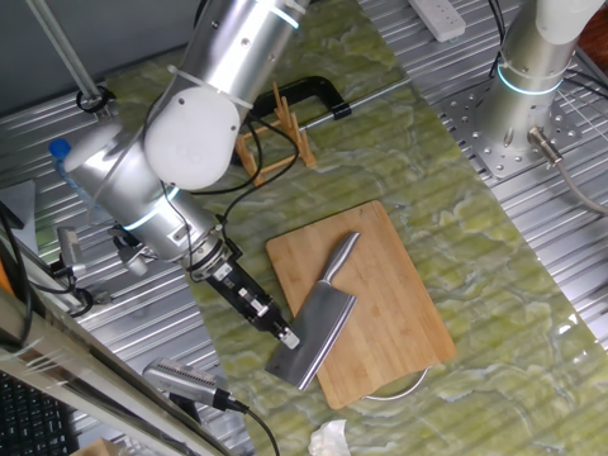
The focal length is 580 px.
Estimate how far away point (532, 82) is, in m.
1.055
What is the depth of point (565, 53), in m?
1.007
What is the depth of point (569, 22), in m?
0.929
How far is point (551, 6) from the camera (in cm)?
89.1
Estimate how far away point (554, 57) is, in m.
1.002
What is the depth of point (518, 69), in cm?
104.1
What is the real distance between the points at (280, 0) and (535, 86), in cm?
55.9
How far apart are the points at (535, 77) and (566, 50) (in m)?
0.072
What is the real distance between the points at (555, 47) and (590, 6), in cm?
8.8
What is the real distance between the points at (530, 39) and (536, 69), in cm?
6.3
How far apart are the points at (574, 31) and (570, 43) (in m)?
0.033
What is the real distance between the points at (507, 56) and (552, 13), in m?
0.152
